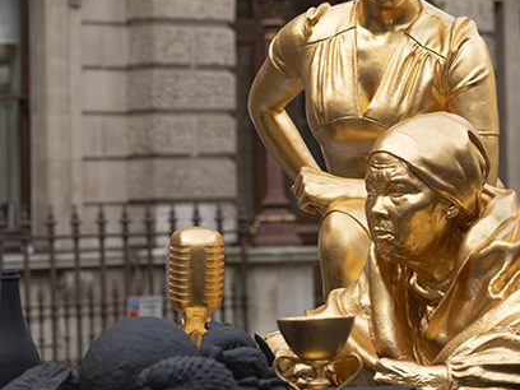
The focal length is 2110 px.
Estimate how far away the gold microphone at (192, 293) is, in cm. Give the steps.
Edge pixels: (196, 226), (196, 346)
Actual size parallel to the image plane ≈ 31.7 cm
Apparent size = 346 − 226 = 120 px
Depth = focal length × actual size / apparent size = 2110 × 31.7 / 120 = 557.4 cm
